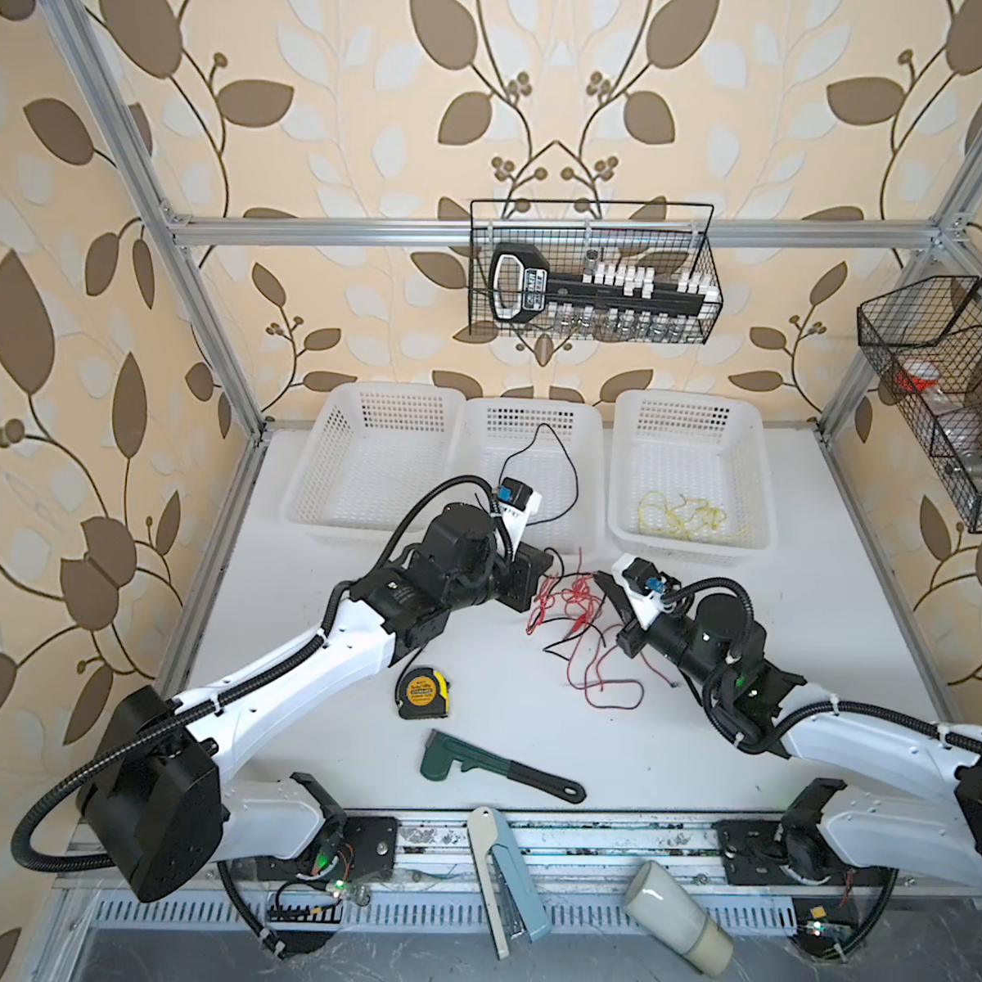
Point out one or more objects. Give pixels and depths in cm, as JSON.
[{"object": "yellow cable", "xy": [692, 519], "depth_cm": 105.8}, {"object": "black socket set holder", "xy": [523, 284], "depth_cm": 85.3}, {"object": "green black pipe wrench", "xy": [443, 750], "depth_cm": 81.9}, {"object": "beige cylindrical roll", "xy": [650, 898], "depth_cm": 67.2}, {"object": "yellow black tape measure", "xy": [425, 693], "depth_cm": 85.2}, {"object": "red item in wire basket", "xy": [904, 378], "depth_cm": 83.3}]
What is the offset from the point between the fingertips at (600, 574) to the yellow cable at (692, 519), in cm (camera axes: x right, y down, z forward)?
20.3, -5.9, 25.5
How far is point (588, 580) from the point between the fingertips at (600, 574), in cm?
2.2
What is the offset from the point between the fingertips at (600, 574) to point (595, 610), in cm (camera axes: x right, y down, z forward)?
0.4, 6.4, 7.0
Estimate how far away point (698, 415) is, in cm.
114.1
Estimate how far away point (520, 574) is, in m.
0.687
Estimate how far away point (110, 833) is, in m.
0.431
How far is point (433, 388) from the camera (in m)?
1.159
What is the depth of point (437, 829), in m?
0.778
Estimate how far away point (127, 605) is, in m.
0.878
